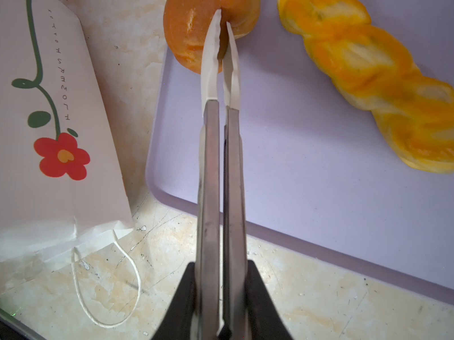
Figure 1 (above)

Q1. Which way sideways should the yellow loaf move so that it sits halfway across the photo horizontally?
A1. Left

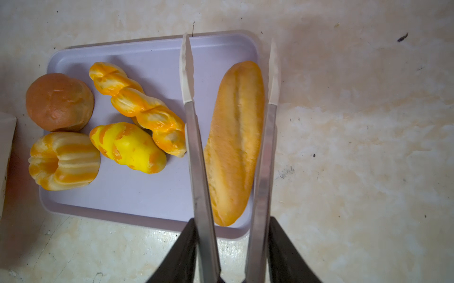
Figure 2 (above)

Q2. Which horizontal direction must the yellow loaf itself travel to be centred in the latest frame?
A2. Right

